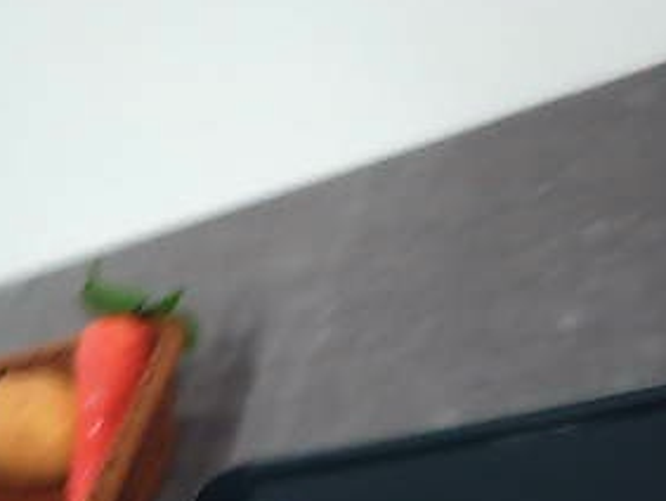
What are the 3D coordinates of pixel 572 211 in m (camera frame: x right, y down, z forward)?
(0.138, -0.022, 0.635)

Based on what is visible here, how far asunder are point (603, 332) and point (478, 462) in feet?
0.33

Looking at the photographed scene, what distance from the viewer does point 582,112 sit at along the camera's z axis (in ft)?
2.41

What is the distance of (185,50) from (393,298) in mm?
267

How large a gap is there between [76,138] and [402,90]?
0.837 ft

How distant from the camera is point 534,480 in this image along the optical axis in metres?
0.46

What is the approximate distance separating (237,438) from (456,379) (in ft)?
0.41

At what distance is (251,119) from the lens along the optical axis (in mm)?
806

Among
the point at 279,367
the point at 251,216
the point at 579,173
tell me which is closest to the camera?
the point at 279,367

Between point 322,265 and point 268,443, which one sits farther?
point 322,265

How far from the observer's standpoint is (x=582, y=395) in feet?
1.63

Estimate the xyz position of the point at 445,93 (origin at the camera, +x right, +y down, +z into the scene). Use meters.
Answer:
(0.078, -0.110, 0.778)

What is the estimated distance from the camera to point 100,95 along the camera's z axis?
0.81 m

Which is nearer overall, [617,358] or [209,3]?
[617,358]

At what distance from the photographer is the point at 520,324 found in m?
0.56

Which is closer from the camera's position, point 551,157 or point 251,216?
point 551,157

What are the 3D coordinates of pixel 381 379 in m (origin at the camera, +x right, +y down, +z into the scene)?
(0.026, 0.070, 0.574)

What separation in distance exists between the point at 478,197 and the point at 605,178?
0.08 meters

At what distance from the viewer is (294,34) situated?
2.514 ft

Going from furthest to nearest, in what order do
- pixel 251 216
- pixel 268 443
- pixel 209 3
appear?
pixel 251 216 > pixel 209 3 > pixel 268 443

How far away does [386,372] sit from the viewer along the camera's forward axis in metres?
0.58

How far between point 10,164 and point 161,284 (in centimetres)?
17.5

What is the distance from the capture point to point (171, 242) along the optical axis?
0.84 meters
